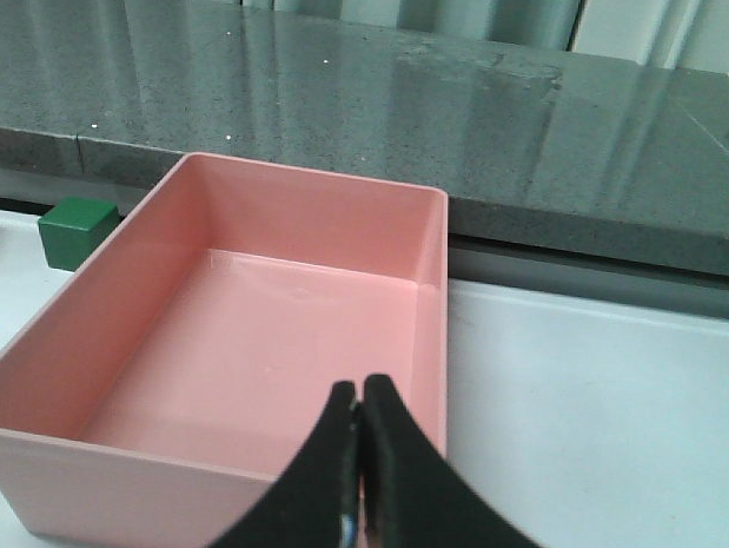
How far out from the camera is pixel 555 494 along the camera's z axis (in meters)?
0.402

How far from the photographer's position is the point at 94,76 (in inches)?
26.34

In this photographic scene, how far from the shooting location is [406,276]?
0.574 m

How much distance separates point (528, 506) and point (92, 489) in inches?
10.56

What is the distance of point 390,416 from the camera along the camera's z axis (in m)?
0.096

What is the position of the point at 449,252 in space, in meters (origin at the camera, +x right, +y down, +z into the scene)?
(0.085, -0.021, 0.584)

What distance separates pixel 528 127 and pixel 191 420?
522 mm

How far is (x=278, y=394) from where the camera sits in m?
0.437

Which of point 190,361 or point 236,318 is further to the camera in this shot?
point 236,318

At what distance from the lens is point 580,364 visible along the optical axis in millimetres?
513

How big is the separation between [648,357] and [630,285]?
0.268ft

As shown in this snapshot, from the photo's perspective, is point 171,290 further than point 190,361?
Yes

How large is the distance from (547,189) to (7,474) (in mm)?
488

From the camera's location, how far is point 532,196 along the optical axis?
55.4cm

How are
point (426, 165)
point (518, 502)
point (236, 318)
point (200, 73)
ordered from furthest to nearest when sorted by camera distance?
point (200, 73)
point (426, 165)
point (236, 318)
point (518, 502)

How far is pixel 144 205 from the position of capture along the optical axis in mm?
444

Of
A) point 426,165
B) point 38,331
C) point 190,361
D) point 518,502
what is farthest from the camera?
point 426,165

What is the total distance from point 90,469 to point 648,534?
1.122ft

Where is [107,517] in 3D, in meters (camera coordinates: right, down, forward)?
(-0.136, 0.129, 0.312)

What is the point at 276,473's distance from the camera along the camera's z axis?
38.1cm

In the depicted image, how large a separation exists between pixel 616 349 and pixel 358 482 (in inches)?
19.95

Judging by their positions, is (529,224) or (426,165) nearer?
(529,224)

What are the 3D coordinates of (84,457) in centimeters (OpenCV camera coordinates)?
(-13.3, 8.7, 27.7)
